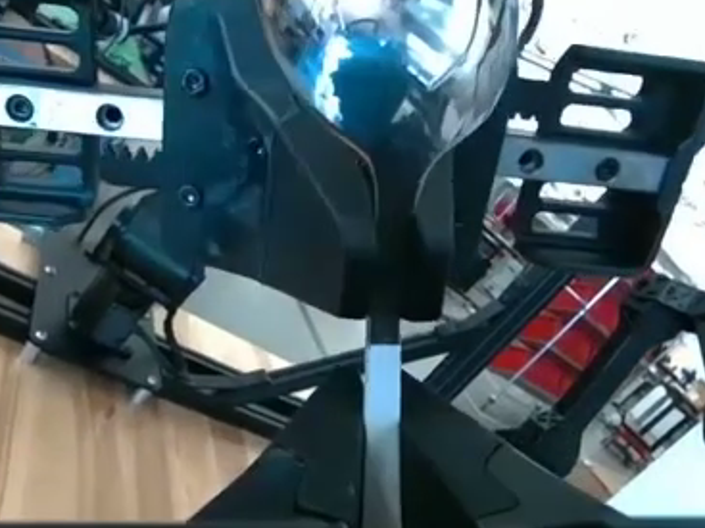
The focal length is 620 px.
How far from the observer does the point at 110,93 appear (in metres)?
0.143

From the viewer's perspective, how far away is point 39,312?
0.514 metres

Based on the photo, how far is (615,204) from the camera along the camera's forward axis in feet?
0.585

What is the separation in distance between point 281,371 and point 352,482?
1.912ft

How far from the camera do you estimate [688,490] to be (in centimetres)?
351.6

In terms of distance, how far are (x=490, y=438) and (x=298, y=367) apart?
574 mm

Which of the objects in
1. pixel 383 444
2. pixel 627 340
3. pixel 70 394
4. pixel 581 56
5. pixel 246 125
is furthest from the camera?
pixel 627 340

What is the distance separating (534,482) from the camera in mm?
65

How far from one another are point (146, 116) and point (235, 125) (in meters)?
0.025

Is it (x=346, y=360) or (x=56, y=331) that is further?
(x=346, y=360)

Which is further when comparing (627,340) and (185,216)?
(627,340)

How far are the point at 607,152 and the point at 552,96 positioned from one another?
2.0 cm

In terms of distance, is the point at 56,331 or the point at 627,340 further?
the point at 627,340

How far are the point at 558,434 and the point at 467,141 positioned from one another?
2.578 feet

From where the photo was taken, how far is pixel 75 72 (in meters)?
0.145

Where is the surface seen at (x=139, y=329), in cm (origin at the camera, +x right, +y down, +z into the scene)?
(-20.4, 6.2, 58.0)

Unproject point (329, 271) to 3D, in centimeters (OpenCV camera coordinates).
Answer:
(-0.4, 0.1, 9.2)

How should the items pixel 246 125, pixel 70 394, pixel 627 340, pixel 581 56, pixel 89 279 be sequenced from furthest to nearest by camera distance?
pixel 627 340
pixel 89 279
pixel 70 394
pixel 581 56
pixel 246 125

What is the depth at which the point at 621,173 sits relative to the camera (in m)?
0.165

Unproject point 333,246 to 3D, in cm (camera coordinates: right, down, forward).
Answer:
(-0.3, -0.2, 9.1)

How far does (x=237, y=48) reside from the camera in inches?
4.88

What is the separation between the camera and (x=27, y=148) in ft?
0.489

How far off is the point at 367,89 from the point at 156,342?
0.556m
